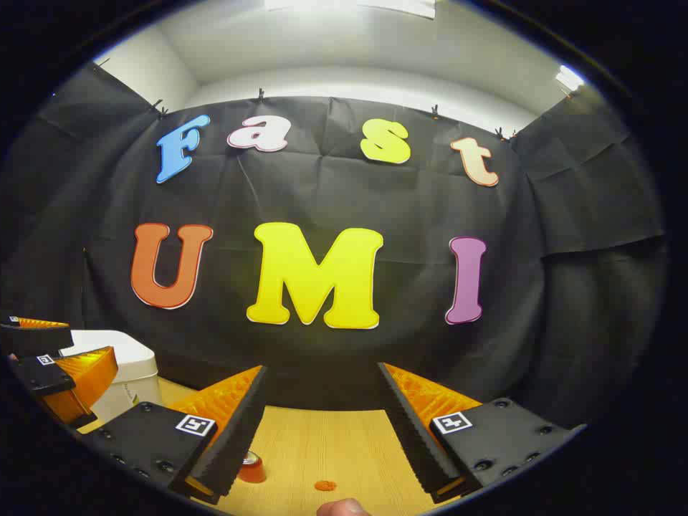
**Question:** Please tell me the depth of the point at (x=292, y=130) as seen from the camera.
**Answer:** The point at (x=292, y=130) sits 70.8 cm from the camera.

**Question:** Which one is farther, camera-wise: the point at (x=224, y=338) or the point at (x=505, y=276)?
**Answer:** Between the point at (x=224, y=338) and the point at (x=505, y=276), the greater distance from the camera belongs to the point at (x=505, y=276).

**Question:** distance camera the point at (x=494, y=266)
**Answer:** The depth of the point at (x=494, y=266) is 68.9 cm.

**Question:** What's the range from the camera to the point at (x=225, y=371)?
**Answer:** From the lens, the point at (x=225, y=371) is about 53.9 cm away.

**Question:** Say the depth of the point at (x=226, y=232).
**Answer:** The depth of the point at (x=226, y=232) is 60.2 cm.

